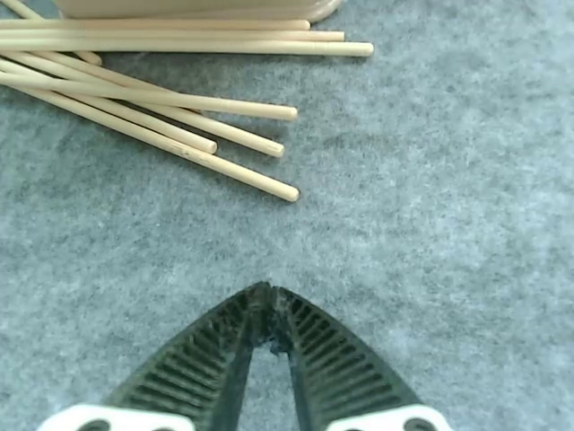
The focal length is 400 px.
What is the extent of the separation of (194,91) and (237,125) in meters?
0.028

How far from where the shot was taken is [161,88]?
0.597ft

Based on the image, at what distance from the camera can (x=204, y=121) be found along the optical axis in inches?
6.85

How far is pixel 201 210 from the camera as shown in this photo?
16.5 cm

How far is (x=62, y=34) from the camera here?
7.48 inches

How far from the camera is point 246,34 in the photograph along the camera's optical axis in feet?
0.604

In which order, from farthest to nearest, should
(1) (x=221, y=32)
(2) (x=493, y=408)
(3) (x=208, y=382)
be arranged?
(1) (x=221, y=32), (2) (x=493, y=408), (3) (x=208, y=382)

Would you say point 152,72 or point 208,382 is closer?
point 208,382

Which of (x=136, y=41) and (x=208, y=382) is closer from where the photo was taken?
(x=208, y=382)

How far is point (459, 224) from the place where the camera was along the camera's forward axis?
150 millimetres

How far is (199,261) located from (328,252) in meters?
0.051

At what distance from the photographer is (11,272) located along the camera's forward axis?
0.167 m

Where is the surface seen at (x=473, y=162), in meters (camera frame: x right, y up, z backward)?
(0.068, 0.021, -0.158)

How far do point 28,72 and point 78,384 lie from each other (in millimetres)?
145

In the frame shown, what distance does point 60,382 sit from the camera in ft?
0.490

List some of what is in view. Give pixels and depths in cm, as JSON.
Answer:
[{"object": "loose chopsticks", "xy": [180, 100], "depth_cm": 17.6}]

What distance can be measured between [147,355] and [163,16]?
0.488 ft

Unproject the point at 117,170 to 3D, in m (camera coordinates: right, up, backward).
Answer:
(-0.078, 0.020, -0.177)
